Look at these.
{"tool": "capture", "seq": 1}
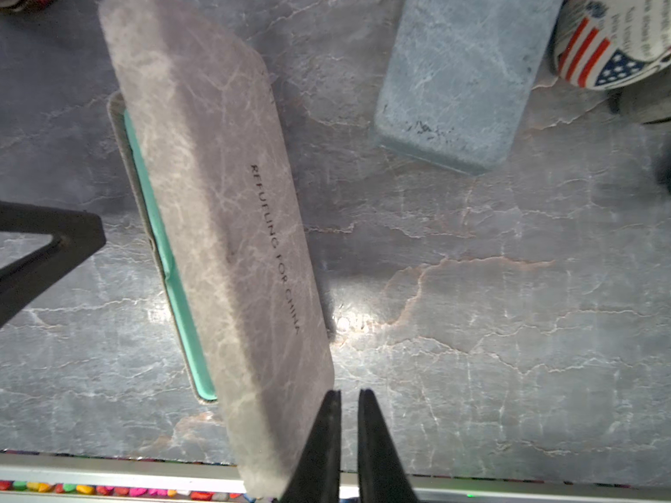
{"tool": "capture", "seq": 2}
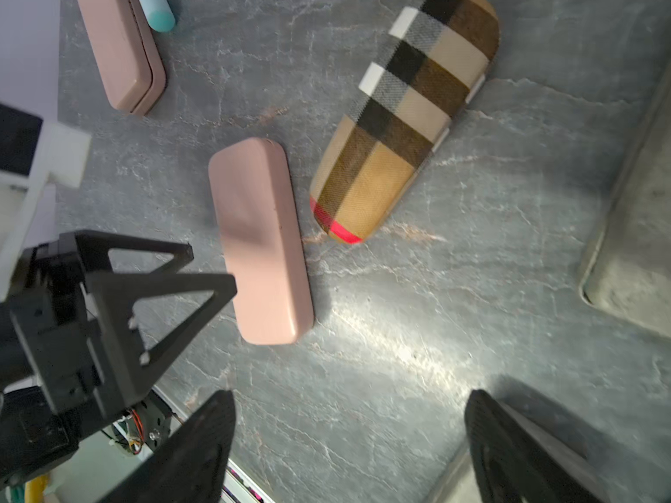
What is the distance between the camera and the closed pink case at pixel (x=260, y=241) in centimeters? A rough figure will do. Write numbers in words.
Twenty-four centimetres
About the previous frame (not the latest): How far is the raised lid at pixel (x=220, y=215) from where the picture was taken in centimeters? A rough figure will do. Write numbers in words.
Nine centimetres
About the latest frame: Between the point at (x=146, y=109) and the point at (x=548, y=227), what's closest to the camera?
The point at (x=548, y=227)
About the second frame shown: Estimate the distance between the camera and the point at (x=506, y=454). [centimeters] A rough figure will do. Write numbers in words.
Seven centimetres
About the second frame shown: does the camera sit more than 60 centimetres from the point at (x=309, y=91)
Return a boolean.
False
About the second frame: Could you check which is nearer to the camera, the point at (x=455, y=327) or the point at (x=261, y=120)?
The point at (x=455, y=327)
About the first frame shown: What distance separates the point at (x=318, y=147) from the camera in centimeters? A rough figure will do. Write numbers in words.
Seventeen centimetres
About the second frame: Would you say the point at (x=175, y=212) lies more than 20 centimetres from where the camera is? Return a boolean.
True
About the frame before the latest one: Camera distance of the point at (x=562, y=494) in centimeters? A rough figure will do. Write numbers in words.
Twenty centimetres
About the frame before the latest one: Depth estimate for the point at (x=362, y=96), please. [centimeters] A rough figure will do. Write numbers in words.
Sixteen centimetres
